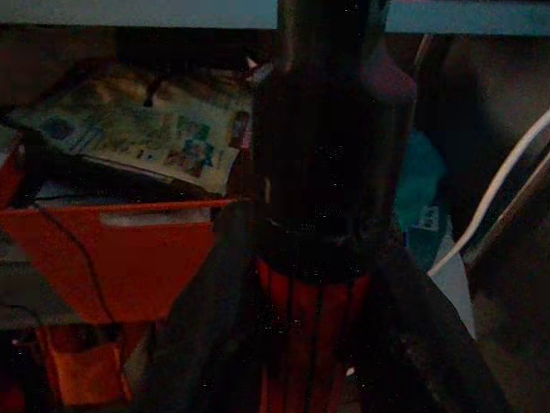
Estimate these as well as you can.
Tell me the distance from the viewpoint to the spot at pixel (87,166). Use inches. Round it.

Somewhere near 14 in.

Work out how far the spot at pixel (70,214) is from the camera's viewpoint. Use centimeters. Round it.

That's 30 cm.

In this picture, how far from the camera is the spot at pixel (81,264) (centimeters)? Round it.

35 cm from the camera.

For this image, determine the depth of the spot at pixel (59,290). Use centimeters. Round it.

Its depth is about 38 cm.

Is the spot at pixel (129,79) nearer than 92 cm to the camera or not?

yes

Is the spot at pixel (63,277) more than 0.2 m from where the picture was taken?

yes

